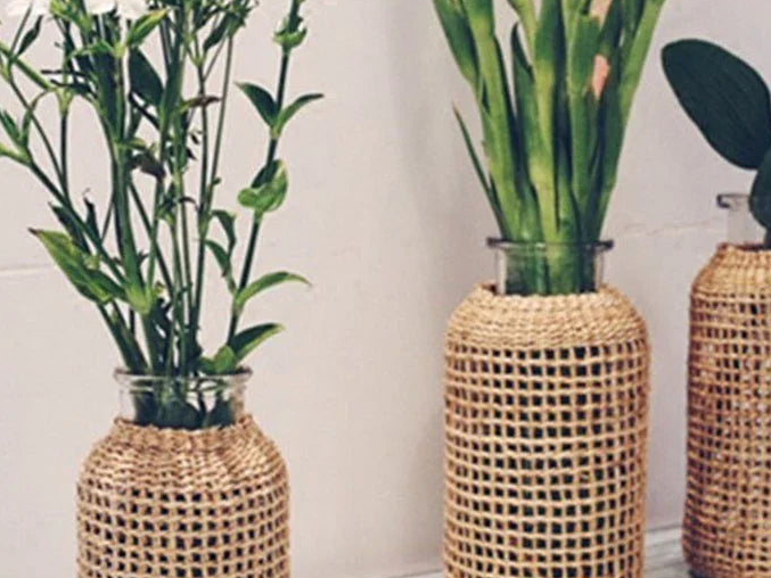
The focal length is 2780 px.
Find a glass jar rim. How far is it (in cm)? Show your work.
Location: (190, 381)
Endpoints: (115, 380), (253, 374)
Apparent span = √((253 − 115)² + (380 − 374)²) = 138 px
Actual span ≈ 6.4 cm
Distance = focal length × actual span ÷ apparent span = 2780 × 6.4 ÷ 138 = 128.9 cm
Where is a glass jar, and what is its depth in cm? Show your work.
Location: (182, 401)
Endpoints: (121, 399), (244, 401)
Apparent span = √((244 − 121)² + (401 − 399)²) = 123 px
Actual span ≈ 5.7 cm
Distance = focal length × actual span ÷ apparent span = 2780 × 5.7 ÷ 123 = 128.8 cm
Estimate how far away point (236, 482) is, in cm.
128.6
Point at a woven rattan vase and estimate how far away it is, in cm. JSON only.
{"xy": [544, 457], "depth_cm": 150.4}
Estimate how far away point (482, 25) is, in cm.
152.4
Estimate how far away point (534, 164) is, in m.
1.53
